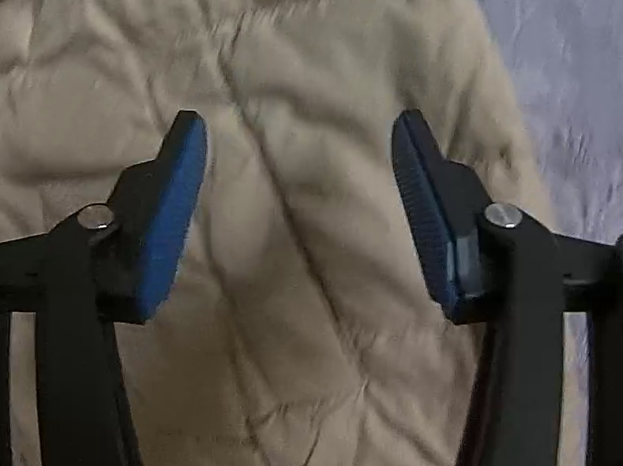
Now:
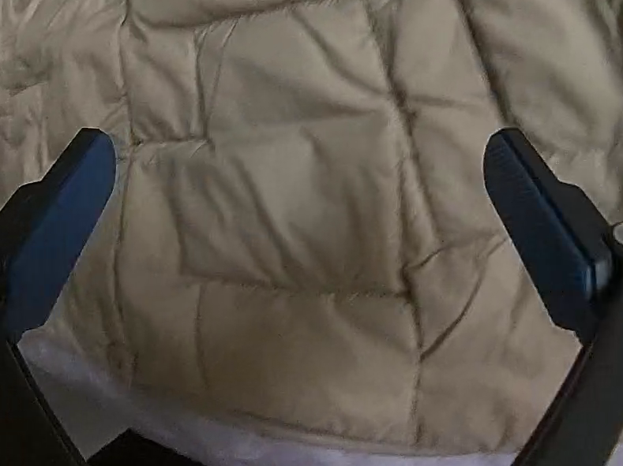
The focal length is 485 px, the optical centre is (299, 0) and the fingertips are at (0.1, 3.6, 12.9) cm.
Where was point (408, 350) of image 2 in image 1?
out of view
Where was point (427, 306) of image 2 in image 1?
[273, 454]
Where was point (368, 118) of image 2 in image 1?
[195, 292]
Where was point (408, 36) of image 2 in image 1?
[223, 216]
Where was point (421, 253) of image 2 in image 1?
[260, 410]
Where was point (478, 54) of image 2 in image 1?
[295, 236]
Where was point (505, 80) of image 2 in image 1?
[325, 266]
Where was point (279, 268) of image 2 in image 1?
[137, 406]
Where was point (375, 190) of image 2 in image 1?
[211, 353]
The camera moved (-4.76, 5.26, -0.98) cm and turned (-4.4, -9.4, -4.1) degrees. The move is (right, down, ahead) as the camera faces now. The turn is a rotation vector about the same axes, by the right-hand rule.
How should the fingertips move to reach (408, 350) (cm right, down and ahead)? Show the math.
Match in image 1: out of view, so can't triangulate
Depth ≈ 14.5 cm
Right of the camera ≈ 4.2 cm
Down from the camera ≈ 13.3 cm
From the fingertips = (right, down, depth) - fingertips = (4.2, 13.3, 14.5) - (0.1, 3.6, 12.9) = (4.1, 9.7, 1.6) cm
If I closed now, would that point be between the fingertips? no
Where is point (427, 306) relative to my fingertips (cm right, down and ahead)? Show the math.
Match in image 1: (273, 454)
Lens distortion: too large to triangulate
Depth ≈ 14.9 cm
Right of the camera ≈ 4.7 cm
Down from the camera ≈ 11.3 cm
From the fingertips = (right, down, depth) - fingertips = (4.7, 11.3, 14.9) - (0.1, 3.6, 12.9) = (4.6, 7.7, 2.0) cm
If I closed now, would that point be between the fingertips? no
